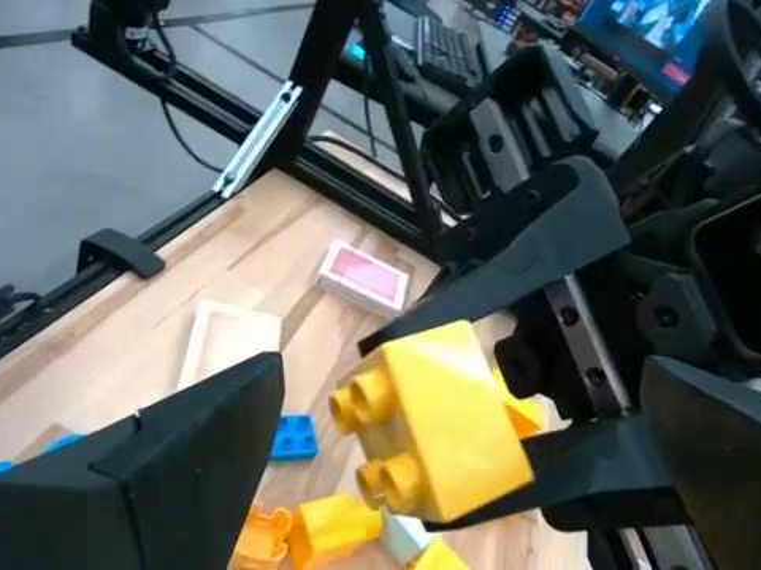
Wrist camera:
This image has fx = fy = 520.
<question>How far is the yellow brick seen at 419,404 from the end effector fingertips, in millimetres? Just the number.</question>
<answer>18</answer>
<question>Does the blue brick seen at 295,445 appear on the left or right relative to the tool tip?</question>
<answer>left</answer>
<question>wrist cam: the blue brick seen at 295,445 above or below the jaws' center line, how far
[millimetres] Just the number. Positive means down.</question>
<answer>181</answer>
<question>remaining gripper advance to the blue brick seen at 295,445, in millimetres? Just the number.</question>
<answer>212</answer>
